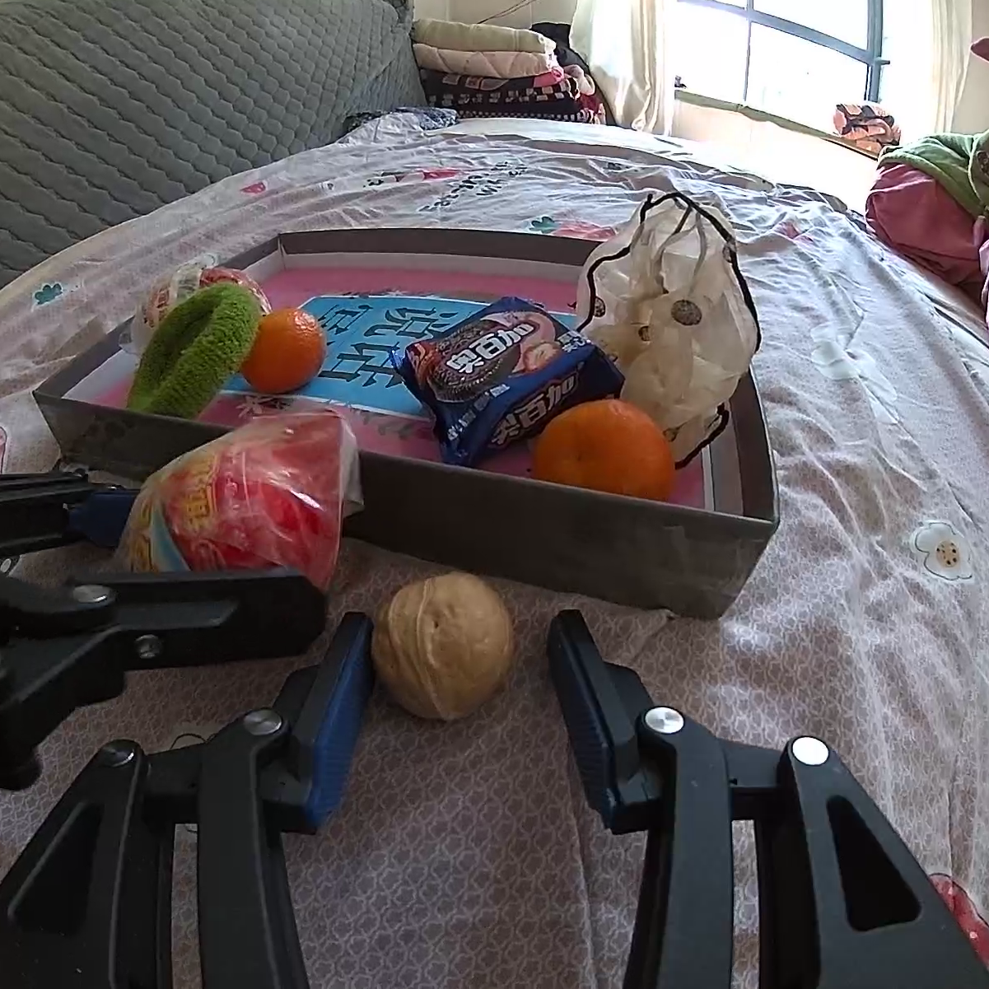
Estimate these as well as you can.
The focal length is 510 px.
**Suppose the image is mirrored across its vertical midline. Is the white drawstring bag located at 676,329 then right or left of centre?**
left

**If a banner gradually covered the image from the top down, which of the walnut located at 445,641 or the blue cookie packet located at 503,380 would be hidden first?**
the blue cookie packet

